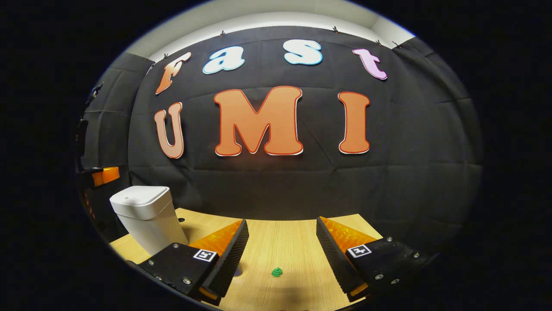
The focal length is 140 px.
sensor-to-wooden table @ column 284, row 246 distance - 429 millimeters
3D distance between the wooden table @ column 284, row 246 and the spot at pixel column 337, row 112 - 647 millimeters
sensor-to-spot at pixel column 175, row 87 distance - 506 millimeters
line length the spot at pixel column 341, row 146 to the spot at pixel column 162, row 119 - 925 millimeters
